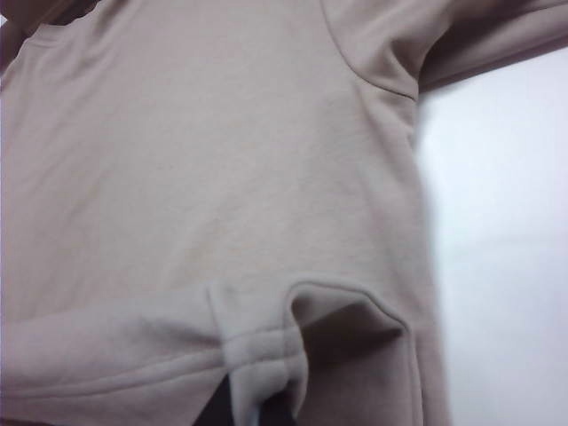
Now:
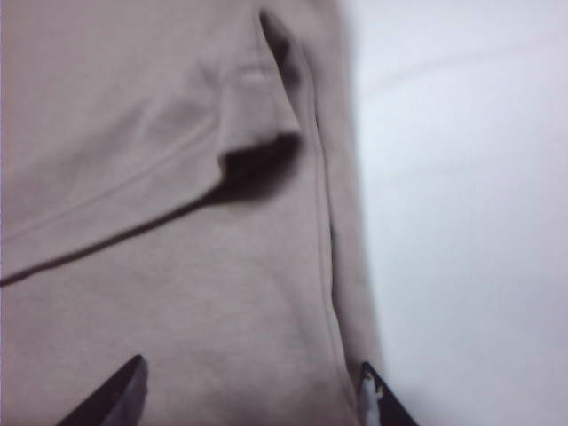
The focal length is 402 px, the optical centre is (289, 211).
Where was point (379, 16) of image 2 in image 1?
[450, 191]
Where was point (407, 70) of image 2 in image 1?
[479, 242]
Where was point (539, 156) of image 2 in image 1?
out of view
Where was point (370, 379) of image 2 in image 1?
on the gripper
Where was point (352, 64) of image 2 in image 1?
[427, 229]
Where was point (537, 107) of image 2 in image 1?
out of view
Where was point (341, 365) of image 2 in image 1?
out of view
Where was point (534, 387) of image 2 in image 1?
out of view
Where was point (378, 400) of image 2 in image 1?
on the gripper
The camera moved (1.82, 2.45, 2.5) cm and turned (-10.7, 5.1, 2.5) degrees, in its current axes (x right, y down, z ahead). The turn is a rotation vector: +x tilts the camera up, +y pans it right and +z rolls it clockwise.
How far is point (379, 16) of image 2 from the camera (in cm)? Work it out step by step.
Same point in image 1: (450, 191)
Lens distortion: small
Corrected for the turn = (450, 191) rotated by (10.7, -5.1, -2.5) degrees = (411, 110)
Parallax in y = 110 − 16 = 94 px
Pixels from centre = 110 − 211 = -101 px
Depth = (focal length × move down − pixels from centre × move ahead) / parallax = (402 × 2.45 − (-101) × 2.5) / 94 = (984.9 − (-252.5)) / 94 = 1237.4 / 94 = 13.2 cm
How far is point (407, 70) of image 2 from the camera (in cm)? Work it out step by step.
Same point in image 1: (479, 242)
Lens distortion: small
Corrected for the turn = (479, 242) rotated by (10.7, -5.1, -2.5) degrees = (437, 160)
Parallax in y = 160 − 70 = 90 px
Pixels from centre = 160 − 211 = -51 px
Depth = (focal length × move down − pixels from centre × move ahead) / parallax = (402 × 2.45 − (-51) × 2.5) / 90 = (984.9 − (-127.5)) / 90 = 1112.4 / 90 = 12.4 cm
